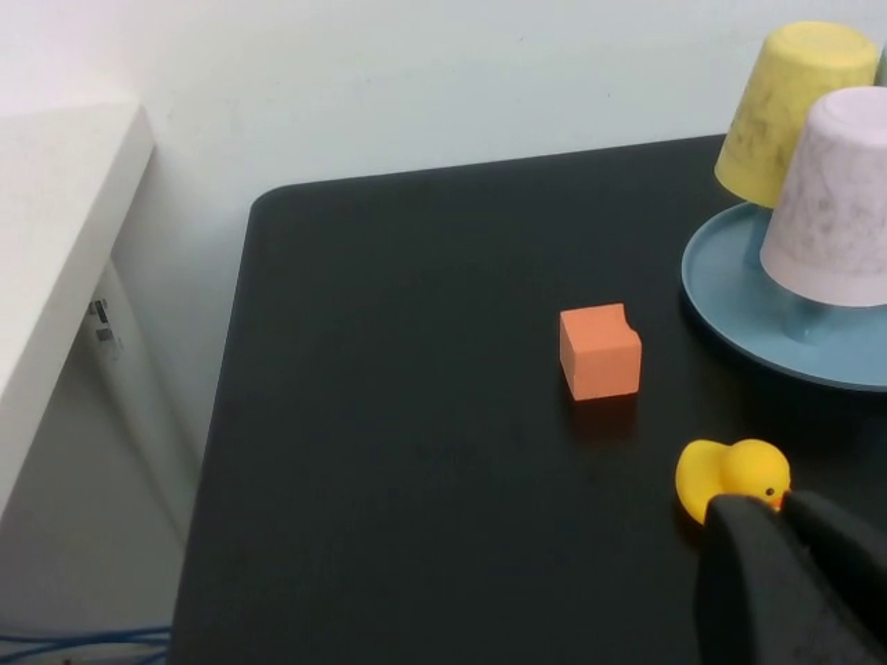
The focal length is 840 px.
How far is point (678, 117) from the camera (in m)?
0.71
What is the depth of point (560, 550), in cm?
40.9
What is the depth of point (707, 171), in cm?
68.4
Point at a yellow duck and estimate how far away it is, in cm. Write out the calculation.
Position in the image: (750, 467)
Endpoints: (677, 485), (788, 465)
Apparent size = sqrt((788 - 677)^2 + (485 - 465)^2) = 113 px
True size ≈ 5.3 cm
Distance from the camera = focal length * true size / apparent size = 840 * 5.3 / 113 = 39.4 cm
